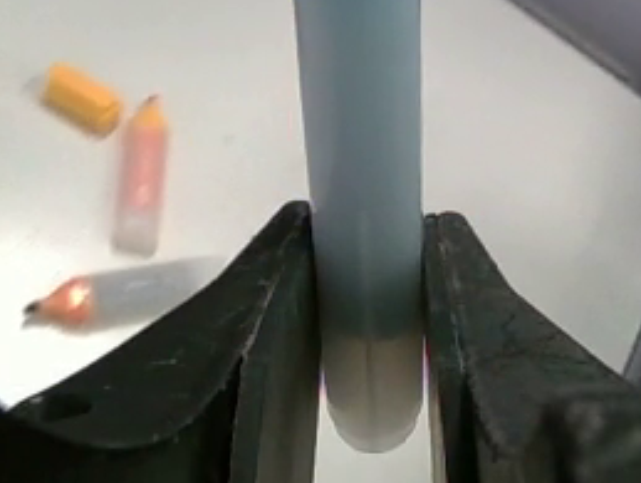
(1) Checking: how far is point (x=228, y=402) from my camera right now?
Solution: 0.080 meters.
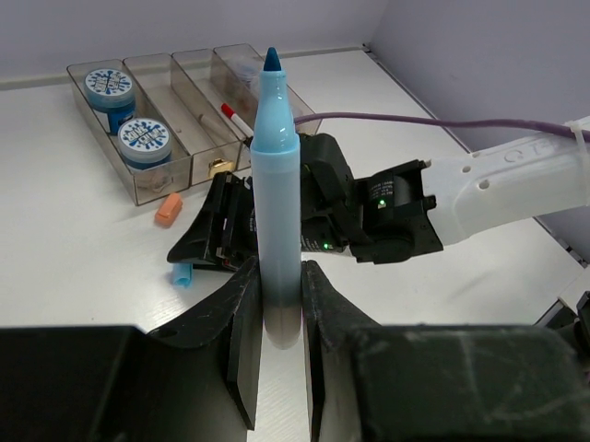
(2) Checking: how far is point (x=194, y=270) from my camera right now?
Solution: 0.449 meters.
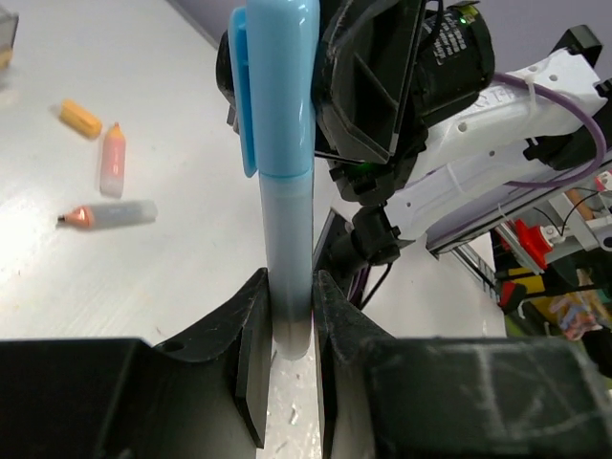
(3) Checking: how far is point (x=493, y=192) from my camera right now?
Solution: 0.750 meters.
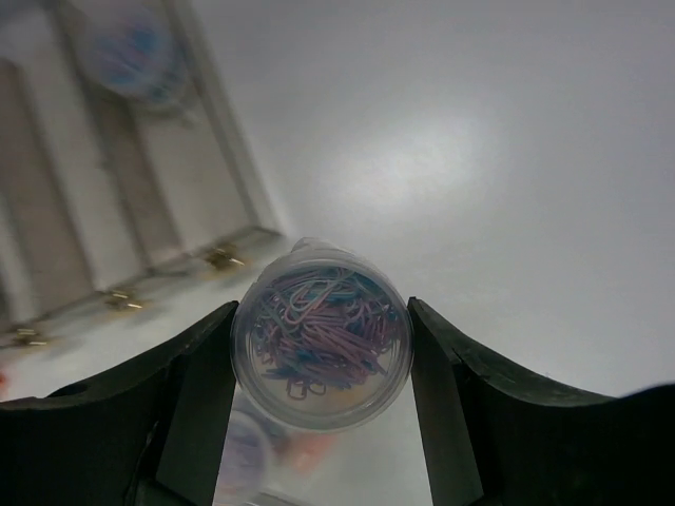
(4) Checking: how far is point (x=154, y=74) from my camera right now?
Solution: 0.292 meters.
